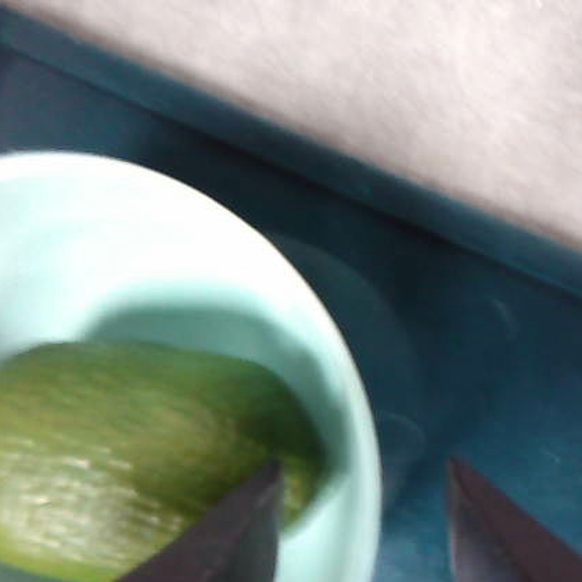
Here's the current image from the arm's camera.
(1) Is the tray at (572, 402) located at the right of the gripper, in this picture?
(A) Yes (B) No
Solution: (A)
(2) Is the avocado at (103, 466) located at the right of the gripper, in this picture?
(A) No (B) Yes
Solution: (A)
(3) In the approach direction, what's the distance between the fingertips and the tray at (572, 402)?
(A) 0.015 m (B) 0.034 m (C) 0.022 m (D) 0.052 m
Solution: (B)
